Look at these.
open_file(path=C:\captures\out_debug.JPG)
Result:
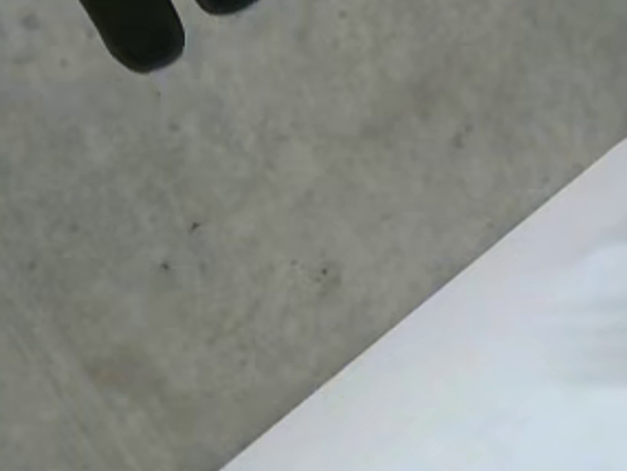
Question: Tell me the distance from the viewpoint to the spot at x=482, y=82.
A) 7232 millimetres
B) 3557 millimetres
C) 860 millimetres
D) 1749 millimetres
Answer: C)

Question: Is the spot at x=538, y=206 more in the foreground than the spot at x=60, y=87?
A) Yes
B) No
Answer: B)

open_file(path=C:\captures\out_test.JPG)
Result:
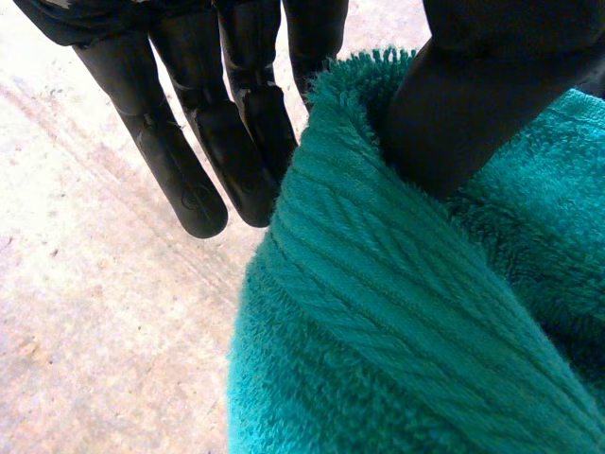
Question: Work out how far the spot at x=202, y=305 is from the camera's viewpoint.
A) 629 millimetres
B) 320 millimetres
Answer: A)

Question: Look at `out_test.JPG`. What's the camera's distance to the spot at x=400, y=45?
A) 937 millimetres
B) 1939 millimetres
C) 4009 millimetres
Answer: A)

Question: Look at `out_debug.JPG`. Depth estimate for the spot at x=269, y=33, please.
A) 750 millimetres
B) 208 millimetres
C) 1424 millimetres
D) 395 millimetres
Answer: A)

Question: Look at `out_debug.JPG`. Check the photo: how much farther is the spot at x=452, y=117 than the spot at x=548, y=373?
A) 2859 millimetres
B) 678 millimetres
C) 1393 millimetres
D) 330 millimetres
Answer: D)

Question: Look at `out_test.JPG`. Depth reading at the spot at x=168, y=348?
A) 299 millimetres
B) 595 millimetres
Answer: B)

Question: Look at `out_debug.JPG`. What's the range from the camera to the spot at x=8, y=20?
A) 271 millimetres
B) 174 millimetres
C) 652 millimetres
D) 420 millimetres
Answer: C)

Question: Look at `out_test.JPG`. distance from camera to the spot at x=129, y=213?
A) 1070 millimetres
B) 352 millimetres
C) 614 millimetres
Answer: C)

